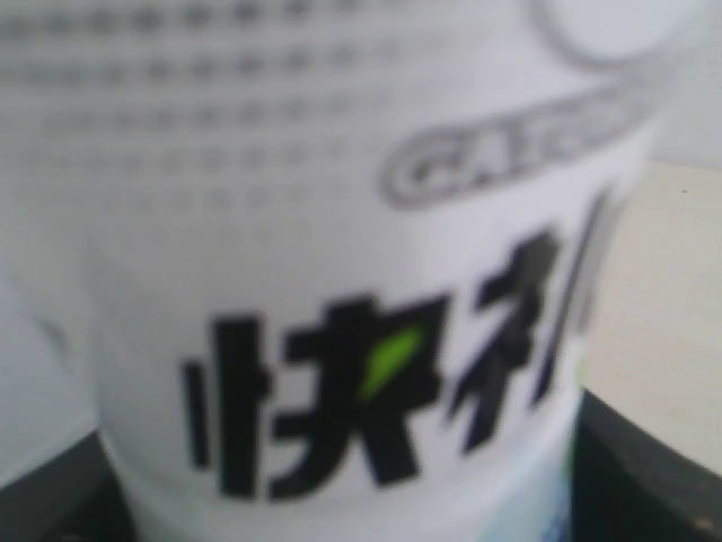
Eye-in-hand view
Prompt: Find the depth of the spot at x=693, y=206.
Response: The camera depth at the spot at x=693, y=206 is 242 millimetres.

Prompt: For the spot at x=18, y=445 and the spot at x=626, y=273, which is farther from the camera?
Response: From the camera's viewpoint, the farther of the spot at x=18, y=445 and the spot at x=626, y=273 is the spot at x=626, y=273.

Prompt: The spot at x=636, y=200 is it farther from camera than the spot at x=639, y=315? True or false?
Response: true

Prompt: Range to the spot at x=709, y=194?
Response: From the lens, the spot at x=709, y=194 is about 249 millimetres away.

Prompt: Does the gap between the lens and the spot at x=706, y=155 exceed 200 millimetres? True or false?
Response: true

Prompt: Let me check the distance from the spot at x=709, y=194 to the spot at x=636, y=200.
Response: Measured in 3D, the distance from the spot at x=709, y=194 to the spot at x=636, y=200 is 32 millimetres.

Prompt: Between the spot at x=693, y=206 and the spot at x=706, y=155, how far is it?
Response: The vector from the spot at x=706, y=155 to the spot at x=693, y=206 has a length of 38 millimetres.

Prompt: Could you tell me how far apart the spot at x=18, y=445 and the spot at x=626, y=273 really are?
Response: Measured in 3D, the distance from the spot at x=18, y=445 to the spot at x=626, y=273 is 210 millimetres.

